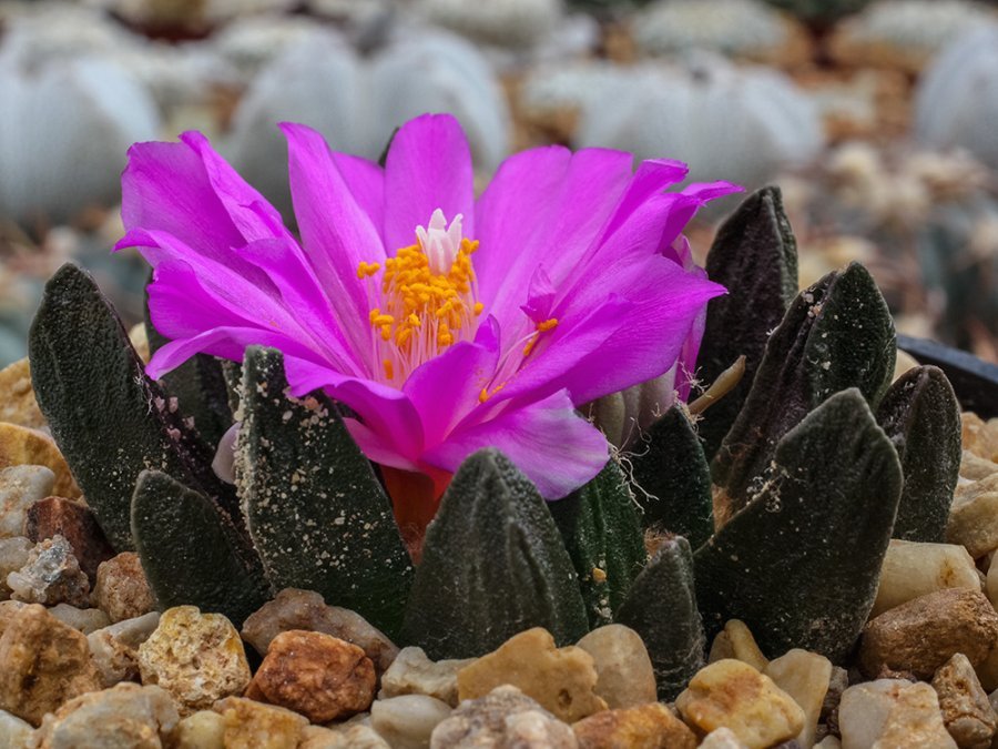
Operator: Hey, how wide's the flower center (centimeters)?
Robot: 0.9 cm.
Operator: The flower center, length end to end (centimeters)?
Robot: 1.2 cm.
